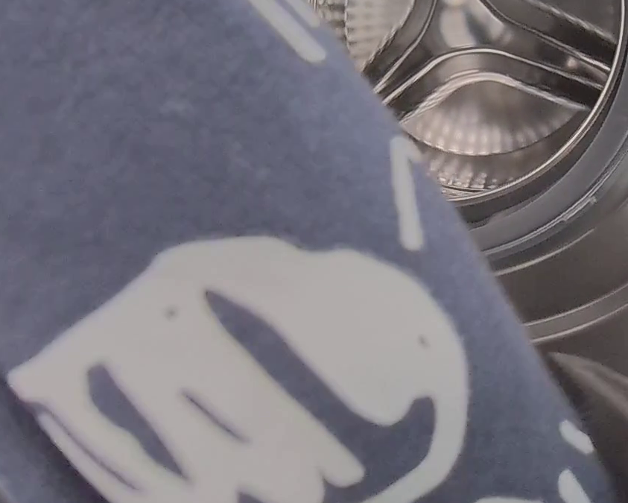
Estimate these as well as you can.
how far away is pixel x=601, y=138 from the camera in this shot Estimated at 6.3 inches.
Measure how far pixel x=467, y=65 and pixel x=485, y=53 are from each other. 1.1 inches
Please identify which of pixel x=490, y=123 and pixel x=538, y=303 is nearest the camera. Pixel x=538, y=303, it seems.
